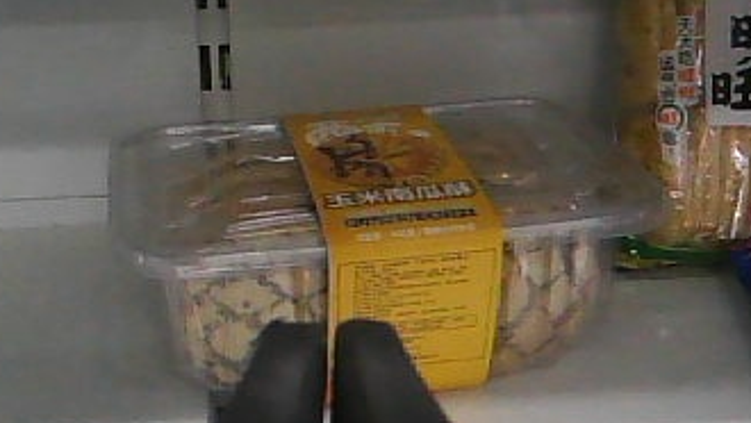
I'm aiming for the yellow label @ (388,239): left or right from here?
Right
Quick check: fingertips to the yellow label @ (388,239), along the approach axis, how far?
Roughly 31.0 cm
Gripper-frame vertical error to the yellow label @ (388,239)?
Down by 14.0 cm
